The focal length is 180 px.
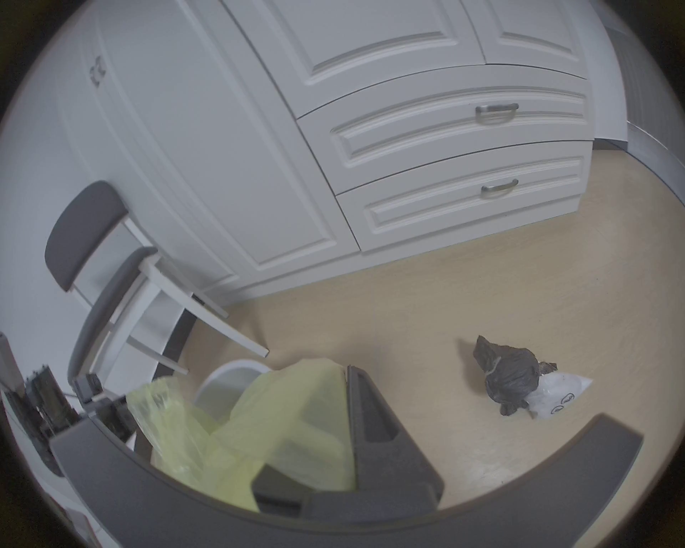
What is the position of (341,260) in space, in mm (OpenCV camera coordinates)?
(-3, -42, 566)

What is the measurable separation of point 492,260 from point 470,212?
0.14 metres

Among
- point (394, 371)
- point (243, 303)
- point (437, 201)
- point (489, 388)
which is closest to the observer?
point (489, 388)

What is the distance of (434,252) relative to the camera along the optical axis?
1.697ft

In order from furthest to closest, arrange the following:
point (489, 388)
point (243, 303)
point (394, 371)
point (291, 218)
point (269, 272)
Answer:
point (243, 303) > point (269, 272) > point (291, 218) > point (394, 371) > point (489, 388)

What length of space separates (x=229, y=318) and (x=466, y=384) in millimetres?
869

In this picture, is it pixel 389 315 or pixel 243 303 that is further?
pixel 243 303

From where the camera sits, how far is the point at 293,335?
530 millimetres

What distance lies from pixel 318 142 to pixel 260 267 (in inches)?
16.91

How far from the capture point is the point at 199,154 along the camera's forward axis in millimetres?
317

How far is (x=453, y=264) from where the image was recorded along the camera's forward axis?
461mm

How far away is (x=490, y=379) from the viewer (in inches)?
8.12

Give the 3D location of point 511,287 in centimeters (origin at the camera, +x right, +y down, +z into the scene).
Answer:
(40.4, 3.1, 34.4)

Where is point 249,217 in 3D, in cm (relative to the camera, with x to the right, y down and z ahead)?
(-24.9, -15.3, 45.2)

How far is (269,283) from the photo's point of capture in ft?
2.18

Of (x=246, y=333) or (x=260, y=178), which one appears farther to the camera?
(x=246, y=333)

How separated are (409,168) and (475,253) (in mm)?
301

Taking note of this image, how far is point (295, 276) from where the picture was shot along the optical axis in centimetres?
62.8

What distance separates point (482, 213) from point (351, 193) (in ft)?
1.15

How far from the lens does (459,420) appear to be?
239mm

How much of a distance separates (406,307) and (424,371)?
160mm

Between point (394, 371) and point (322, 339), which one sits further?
point (322, 339)

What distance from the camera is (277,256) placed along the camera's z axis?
558mm
